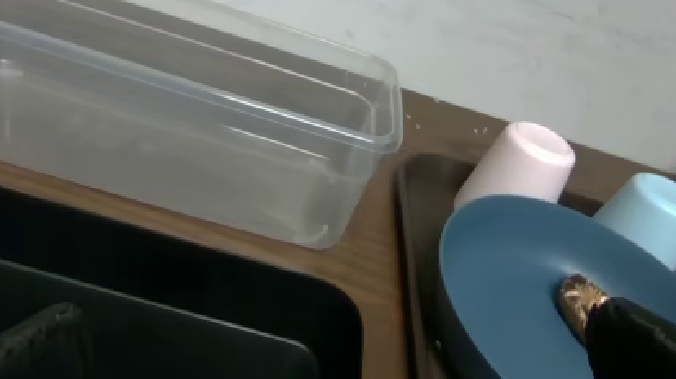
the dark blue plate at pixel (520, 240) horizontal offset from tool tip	right: 131 millimetres
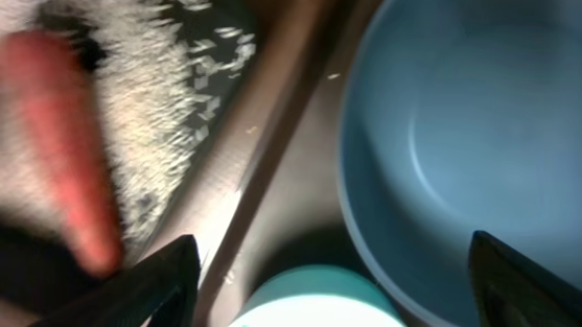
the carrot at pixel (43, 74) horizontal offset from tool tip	left: 135 millimetres
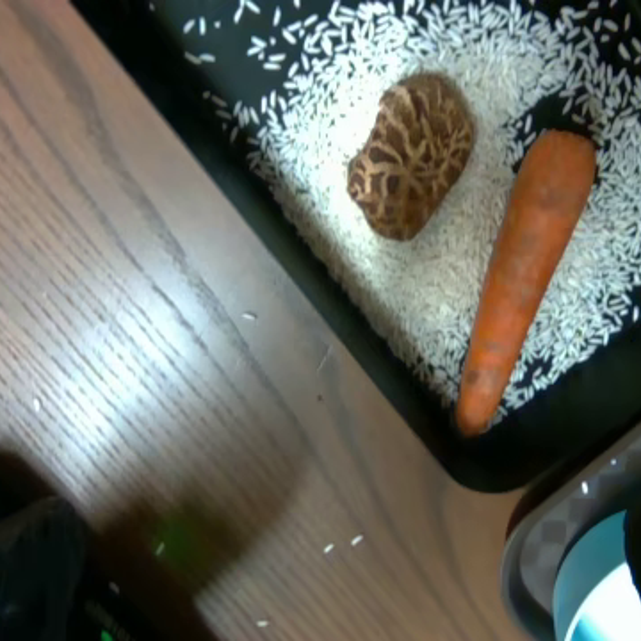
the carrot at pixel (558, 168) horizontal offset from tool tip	right: 77 millimetres
